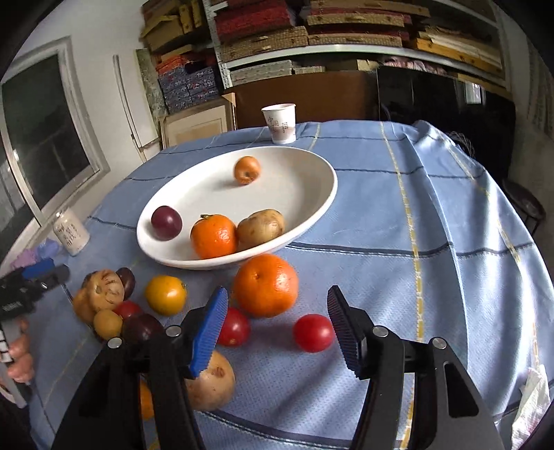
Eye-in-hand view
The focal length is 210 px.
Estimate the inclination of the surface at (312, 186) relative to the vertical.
Approximately 57 degrees.
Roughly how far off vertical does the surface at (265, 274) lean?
Approximately 74 degrees.
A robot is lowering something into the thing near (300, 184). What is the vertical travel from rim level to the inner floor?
Approximately 3.5 centimetres.
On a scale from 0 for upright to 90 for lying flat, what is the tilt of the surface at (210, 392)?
Approximately 48 degrees.
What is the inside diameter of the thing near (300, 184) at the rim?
Approximately 24.3 centimetres.
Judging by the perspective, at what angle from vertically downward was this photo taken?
Approximately 50 degrees.
